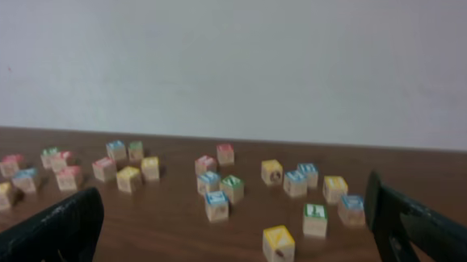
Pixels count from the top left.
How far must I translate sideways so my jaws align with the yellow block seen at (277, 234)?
Right by 5.6 cm.
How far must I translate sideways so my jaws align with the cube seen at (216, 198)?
Left by 2.3 cm.
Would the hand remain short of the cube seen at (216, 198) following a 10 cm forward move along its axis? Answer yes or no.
Yes.
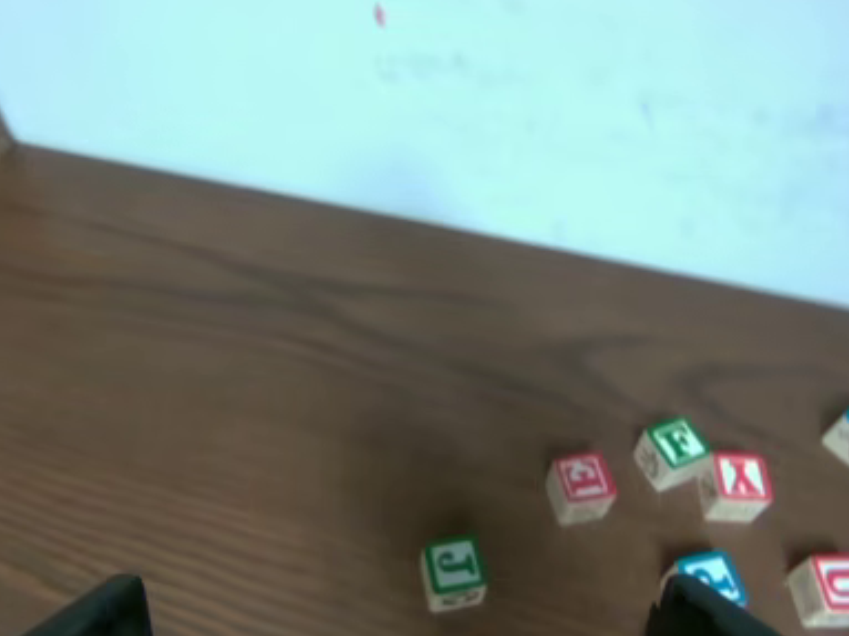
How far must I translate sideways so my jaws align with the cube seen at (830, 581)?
Right by 23.6 cm.
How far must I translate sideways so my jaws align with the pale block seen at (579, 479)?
Right by 10.8 cm.
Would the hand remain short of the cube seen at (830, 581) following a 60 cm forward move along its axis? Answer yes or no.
No.
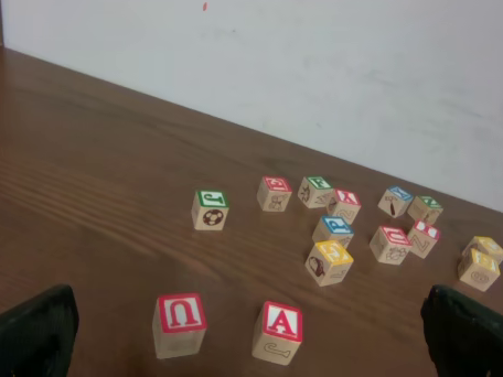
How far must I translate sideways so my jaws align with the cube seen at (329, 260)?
Right by 7.7 cm.
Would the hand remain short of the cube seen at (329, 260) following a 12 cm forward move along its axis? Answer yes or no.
Yes.
